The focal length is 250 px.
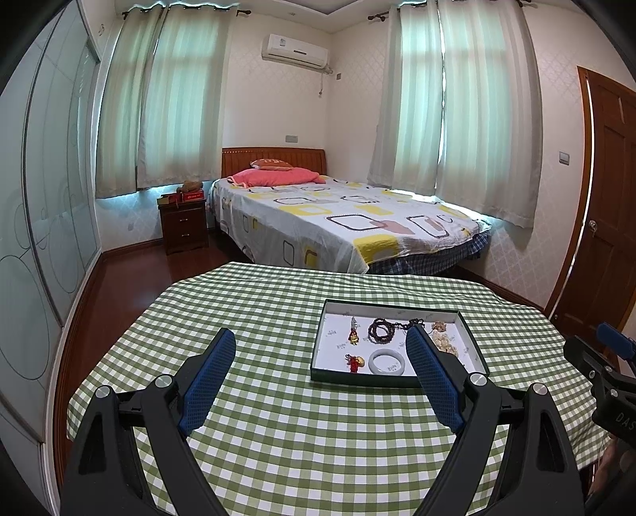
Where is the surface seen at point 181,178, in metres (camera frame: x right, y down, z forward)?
(-1.390, -0.869, 2.032)

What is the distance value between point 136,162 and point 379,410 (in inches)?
100.70

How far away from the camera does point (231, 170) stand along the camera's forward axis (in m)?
2.34

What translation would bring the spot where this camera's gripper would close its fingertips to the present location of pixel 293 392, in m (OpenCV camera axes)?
(-0.044, 0.170, 0.223)

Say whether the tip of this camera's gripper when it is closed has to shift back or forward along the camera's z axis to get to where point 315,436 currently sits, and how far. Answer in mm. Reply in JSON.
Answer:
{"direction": "forward", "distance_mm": 151}

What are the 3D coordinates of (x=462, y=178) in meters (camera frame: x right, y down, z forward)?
(1.115, -0.689, 1.597)

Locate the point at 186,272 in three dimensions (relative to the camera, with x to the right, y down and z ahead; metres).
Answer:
(-1.062, 0.055, 1.709)

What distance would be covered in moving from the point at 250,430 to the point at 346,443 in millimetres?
137

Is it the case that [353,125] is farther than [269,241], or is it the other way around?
[353,125]

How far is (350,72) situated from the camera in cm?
226.5

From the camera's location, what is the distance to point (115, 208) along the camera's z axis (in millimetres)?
1723

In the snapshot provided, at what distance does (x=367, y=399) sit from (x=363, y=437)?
0.07 metres

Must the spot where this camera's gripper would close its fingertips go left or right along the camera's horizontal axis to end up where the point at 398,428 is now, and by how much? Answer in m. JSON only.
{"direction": "right", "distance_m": 0.115}

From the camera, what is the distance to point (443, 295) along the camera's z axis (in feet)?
2.22

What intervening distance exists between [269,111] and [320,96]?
0.77 meters

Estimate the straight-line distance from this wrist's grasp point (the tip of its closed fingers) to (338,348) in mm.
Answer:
348

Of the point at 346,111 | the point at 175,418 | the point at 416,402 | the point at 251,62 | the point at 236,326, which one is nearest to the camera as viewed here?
the point at 175,418

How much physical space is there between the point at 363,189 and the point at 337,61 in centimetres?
197.2

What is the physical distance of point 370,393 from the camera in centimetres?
35.6

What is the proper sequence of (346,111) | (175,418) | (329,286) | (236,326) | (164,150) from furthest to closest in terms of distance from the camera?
(346,111), (164,150), (329,286), (236,326), (175,418)

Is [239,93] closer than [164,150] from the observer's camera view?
No

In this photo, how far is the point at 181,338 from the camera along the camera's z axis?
0.43 m

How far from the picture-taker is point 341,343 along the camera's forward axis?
46.8cm

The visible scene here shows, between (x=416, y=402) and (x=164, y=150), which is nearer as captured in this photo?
(x=416, y=402)

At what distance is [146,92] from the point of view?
4.519 feet

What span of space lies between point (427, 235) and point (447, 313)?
702 millimetres

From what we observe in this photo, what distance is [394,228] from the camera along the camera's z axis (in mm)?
1042
